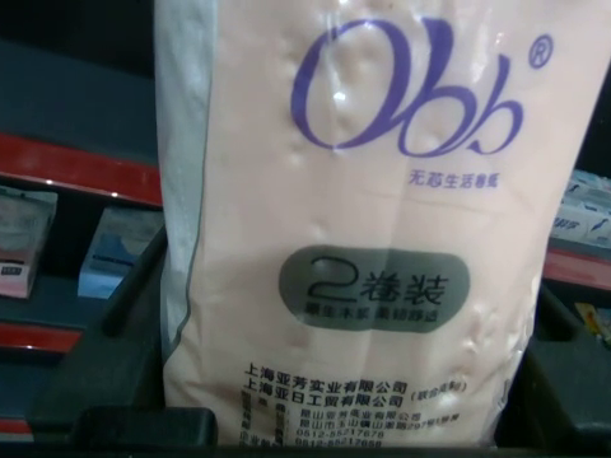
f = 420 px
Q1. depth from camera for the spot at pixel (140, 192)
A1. 377 mm

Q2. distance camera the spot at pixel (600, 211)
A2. 506 mm

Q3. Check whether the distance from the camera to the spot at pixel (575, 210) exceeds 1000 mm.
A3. no

